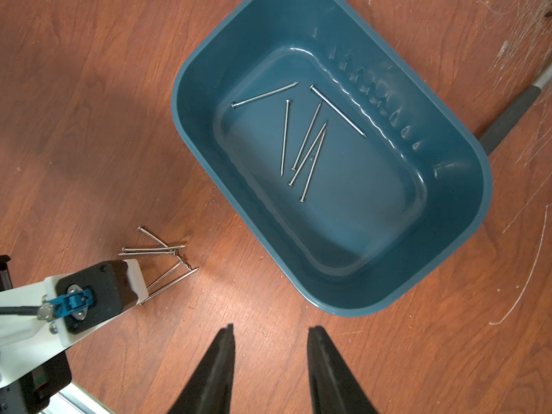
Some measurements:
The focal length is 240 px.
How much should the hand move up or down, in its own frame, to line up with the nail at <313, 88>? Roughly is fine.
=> Up by 8 cm
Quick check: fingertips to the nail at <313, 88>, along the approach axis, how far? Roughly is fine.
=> 20 cm
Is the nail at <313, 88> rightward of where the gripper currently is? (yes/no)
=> Yes
